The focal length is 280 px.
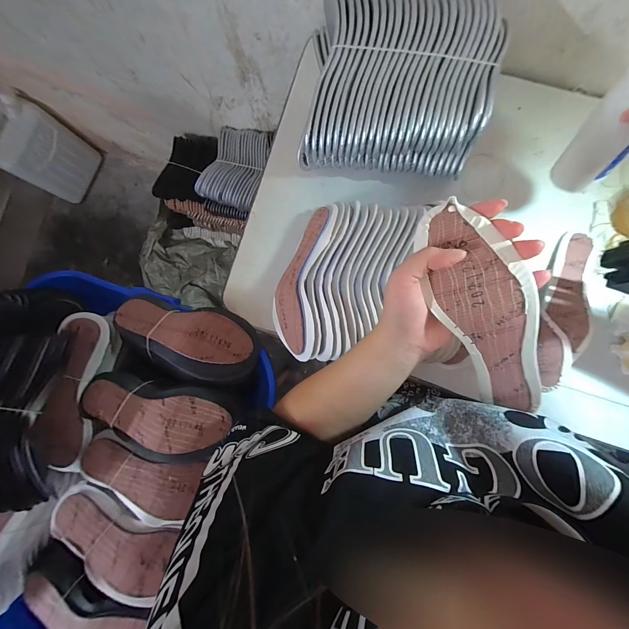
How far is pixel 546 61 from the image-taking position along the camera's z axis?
0.43m

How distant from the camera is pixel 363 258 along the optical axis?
39.6 cm

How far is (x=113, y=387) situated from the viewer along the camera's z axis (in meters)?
0.41

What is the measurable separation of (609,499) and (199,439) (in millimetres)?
417

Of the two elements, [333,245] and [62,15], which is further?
[62,15]

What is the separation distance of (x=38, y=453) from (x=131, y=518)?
14.7 cm

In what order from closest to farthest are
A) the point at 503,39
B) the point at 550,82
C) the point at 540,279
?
the point at 540,279, the point at 503,39, the point at 550,82

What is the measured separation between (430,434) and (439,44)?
0.44 meters

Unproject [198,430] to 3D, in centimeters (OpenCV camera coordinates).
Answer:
(-16.5, 16.6, 40.3)

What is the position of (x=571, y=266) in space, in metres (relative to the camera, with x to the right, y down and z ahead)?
(0.389, -0.073, 0.429)

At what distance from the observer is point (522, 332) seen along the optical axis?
0.780 ft

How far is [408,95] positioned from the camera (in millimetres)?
338

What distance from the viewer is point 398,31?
1.100ft

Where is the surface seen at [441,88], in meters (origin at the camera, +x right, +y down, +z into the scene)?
(0.150, -0.268, 0.335)

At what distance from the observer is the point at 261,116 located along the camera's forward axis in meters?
0.73

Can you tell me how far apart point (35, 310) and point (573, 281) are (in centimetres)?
85.2

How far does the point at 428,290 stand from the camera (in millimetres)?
253

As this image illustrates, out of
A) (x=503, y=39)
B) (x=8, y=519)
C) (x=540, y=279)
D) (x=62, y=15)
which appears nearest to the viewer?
(x=540, y=279)

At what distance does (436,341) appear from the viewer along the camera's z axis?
0.881ft

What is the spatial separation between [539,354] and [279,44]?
2.279ft

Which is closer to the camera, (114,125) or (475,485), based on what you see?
(475,485)

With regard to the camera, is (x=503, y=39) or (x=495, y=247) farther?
(x=503, y=39)

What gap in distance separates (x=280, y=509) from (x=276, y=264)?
34.6 cm
